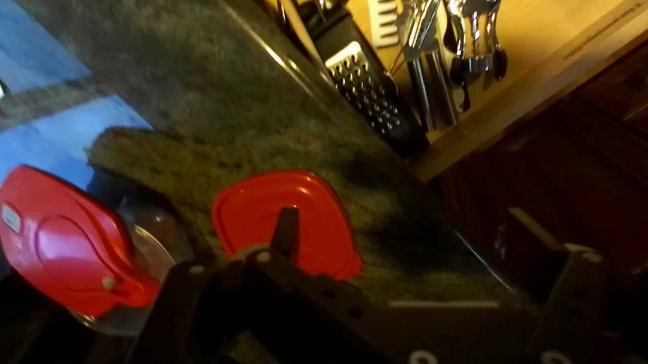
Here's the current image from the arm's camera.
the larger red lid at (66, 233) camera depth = 36.4cm
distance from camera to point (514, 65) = 45.2cm
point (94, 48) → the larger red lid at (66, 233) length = 18.8cm
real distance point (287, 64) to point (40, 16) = 26.1cm
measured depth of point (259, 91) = 36.3cm
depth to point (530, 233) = 13.5cm
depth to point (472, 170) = 111.0cm
